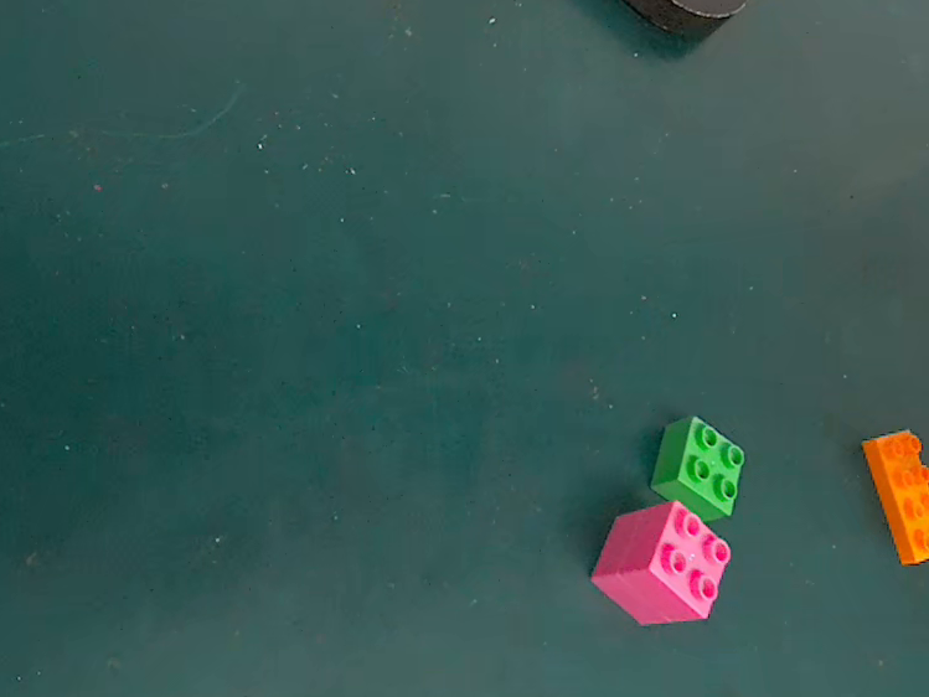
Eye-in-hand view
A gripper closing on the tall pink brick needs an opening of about 4.5 centimetres.
